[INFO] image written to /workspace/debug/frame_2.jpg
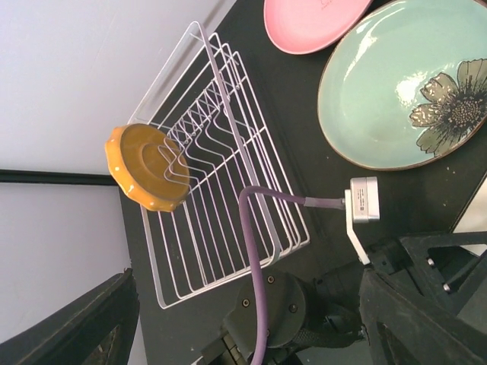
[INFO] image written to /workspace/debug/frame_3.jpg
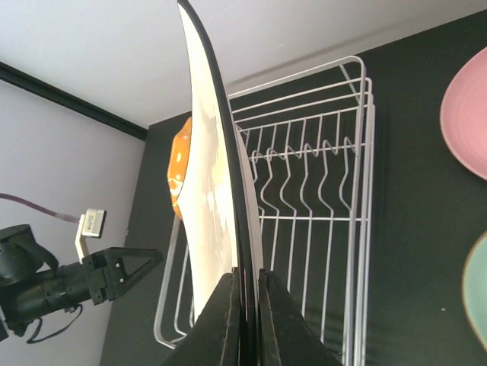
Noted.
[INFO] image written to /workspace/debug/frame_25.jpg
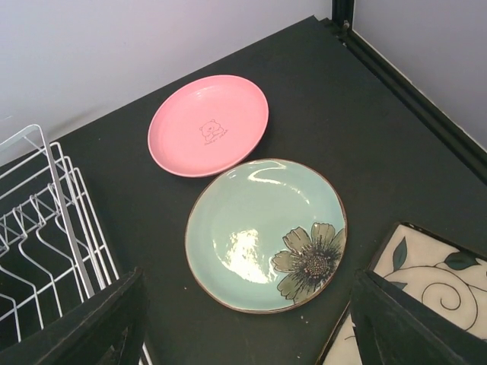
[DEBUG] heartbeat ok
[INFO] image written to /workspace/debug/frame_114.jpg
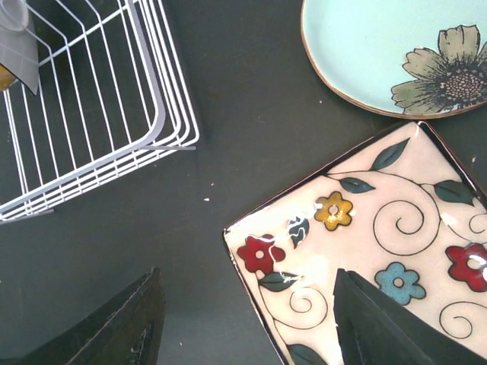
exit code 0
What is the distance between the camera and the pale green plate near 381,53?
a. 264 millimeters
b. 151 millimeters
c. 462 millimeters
a
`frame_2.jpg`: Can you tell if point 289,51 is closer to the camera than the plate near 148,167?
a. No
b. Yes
b
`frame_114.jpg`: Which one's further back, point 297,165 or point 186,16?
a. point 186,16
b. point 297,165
a
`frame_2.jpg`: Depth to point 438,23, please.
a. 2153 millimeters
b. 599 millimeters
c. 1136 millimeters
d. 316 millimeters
d
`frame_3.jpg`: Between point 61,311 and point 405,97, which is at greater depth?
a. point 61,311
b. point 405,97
a
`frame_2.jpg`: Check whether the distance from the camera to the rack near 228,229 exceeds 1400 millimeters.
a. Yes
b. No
b
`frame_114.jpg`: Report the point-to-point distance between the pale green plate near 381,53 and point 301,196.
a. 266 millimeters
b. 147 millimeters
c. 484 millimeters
b
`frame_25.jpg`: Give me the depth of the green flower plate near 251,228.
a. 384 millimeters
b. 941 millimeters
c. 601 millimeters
a
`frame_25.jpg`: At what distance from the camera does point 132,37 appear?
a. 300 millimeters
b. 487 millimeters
b
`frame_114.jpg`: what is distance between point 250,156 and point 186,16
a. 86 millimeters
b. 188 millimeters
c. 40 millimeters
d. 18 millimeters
b
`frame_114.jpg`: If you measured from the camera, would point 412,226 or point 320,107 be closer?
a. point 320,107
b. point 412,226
b
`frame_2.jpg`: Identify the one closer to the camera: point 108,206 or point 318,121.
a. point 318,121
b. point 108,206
a
